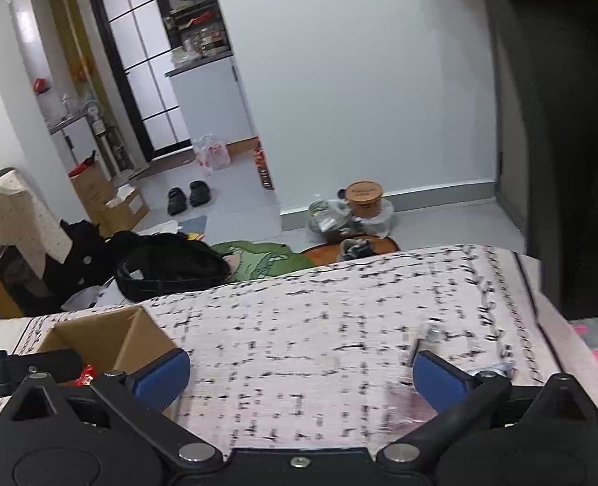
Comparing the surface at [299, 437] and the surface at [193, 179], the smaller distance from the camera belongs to the surface at [299, 437].
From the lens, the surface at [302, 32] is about 1.02 m away.
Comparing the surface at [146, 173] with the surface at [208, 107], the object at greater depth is the surface at [146, 173].
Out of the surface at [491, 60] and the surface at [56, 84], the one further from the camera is the surface at [56, 84].
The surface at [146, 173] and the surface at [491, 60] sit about 2.65 m from each other.
